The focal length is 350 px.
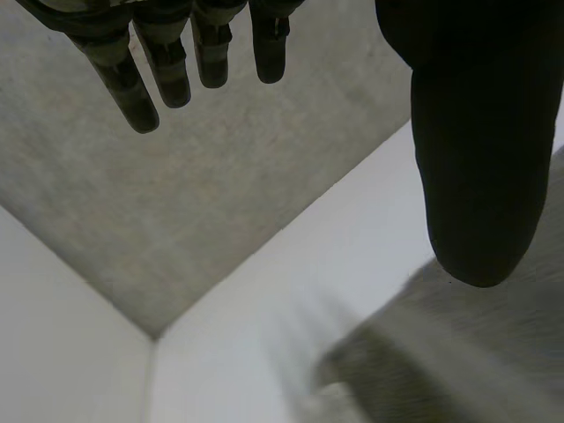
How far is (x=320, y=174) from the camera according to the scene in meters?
0.68

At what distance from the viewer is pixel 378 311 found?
0.32m

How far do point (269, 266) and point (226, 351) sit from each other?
0.528 ft

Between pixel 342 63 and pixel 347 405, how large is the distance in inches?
22.87

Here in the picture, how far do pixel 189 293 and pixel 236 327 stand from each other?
20.6 cm

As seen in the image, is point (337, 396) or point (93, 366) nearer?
point (337, 396)

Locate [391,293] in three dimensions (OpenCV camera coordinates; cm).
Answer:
(10.4, 7.5, 33.0)

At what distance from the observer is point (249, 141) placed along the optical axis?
63.1 cm

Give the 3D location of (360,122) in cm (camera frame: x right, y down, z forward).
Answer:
(15.3, -18.0, 67.8)

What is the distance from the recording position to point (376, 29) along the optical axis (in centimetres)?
65.5

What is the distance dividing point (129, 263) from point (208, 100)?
12.62 inches

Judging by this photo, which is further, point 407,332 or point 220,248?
point 220,248

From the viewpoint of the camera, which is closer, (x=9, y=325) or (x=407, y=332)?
(x=407, y=332)

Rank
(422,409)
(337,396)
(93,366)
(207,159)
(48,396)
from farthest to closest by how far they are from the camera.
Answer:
(207,159) → (93,366) → (48,396) → (337,396) → (422,409)

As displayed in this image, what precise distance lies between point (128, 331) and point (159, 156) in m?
0.30

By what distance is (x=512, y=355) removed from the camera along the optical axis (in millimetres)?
217

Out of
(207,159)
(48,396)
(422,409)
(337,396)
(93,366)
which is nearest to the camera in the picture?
(422,409)

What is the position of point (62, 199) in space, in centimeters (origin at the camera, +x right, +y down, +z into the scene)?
(-36.6, -2.5, 56.9)

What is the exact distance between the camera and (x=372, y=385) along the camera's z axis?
26.6cm

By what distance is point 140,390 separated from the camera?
49.6 centimetres

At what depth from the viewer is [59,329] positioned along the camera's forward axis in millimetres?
454

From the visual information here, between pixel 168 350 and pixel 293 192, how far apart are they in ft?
1.16

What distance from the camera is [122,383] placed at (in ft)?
1.56
